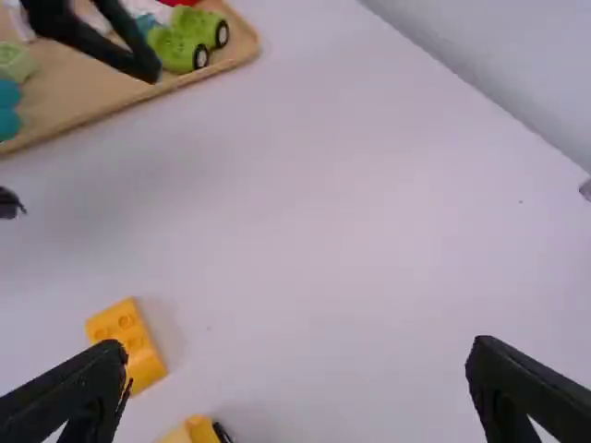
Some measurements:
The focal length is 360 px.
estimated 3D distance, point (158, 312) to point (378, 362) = 16.0 cm
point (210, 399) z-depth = 23.4 cm
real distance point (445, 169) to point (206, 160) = 22.4 cm
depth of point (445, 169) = 34.2 cm
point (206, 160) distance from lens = 33.4 cm
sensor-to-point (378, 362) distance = 25.1 cm
